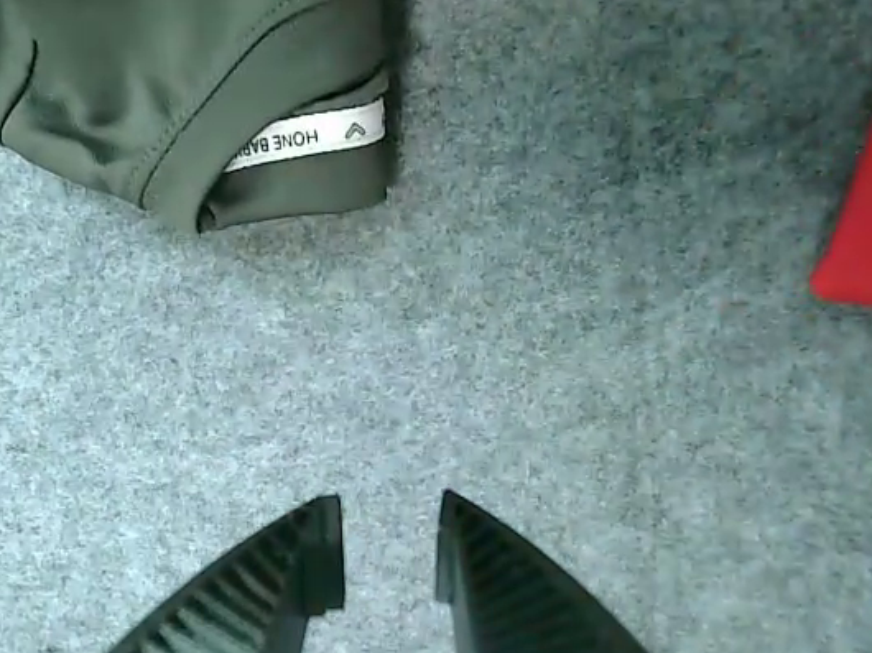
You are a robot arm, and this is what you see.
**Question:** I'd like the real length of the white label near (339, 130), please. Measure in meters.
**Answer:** Roughly 0.038 m

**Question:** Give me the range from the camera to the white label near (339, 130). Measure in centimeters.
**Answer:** Roughly 19.2 cm

